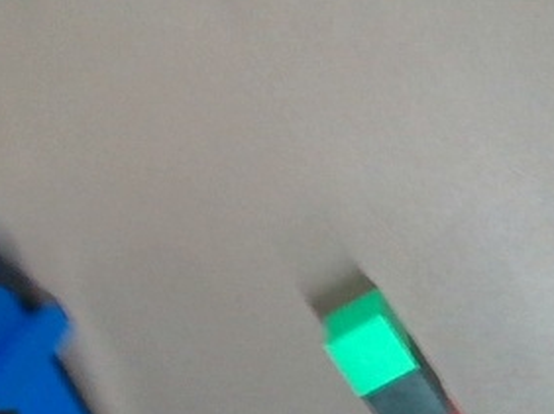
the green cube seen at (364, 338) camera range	378 mm
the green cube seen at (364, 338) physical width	38 mm
